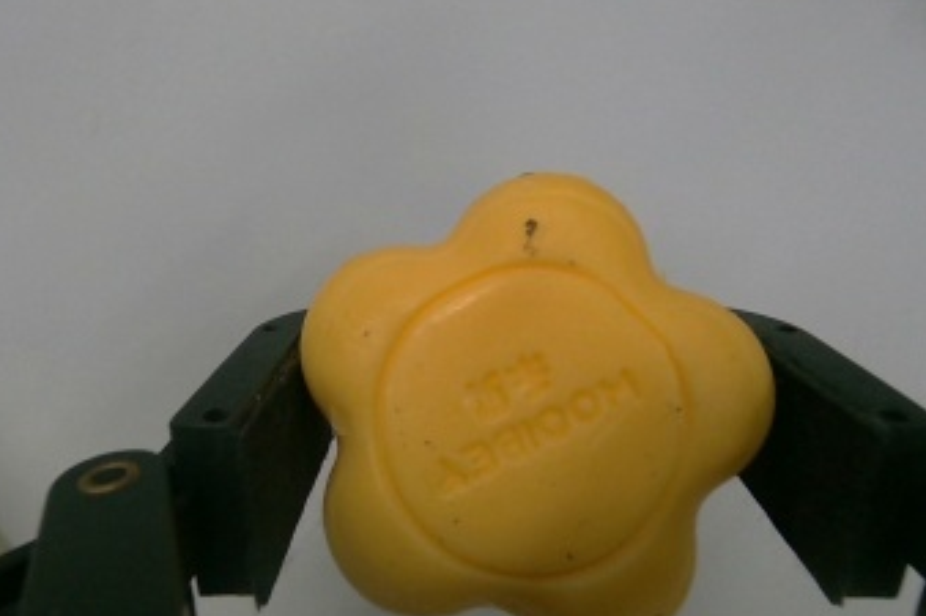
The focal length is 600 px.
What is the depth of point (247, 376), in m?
0.076
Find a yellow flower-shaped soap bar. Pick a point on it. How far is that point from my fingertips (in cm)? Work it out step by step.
Where the fingertips would meet: pixel (508, 354), depth: about 11.4 cm
Yellow flower-shaped soap bar: pixel (543, 390), depth: about 6.8 cm
Ahead = object depth - fingertip depth = 6.8 - 11.4 = -4.6 cm
Right of the fingertips: about 0.0 cm
Down from the fingertips: about 0.1 cm
Total distance = sqrt(ahead^2 + right^2 + down^2) = sqrt((-4.6)^2 + 0.0^2 + 0.1^2) = 4.6 cm
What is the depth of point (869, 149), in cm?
17.5
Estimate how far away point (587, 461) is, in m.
0.067
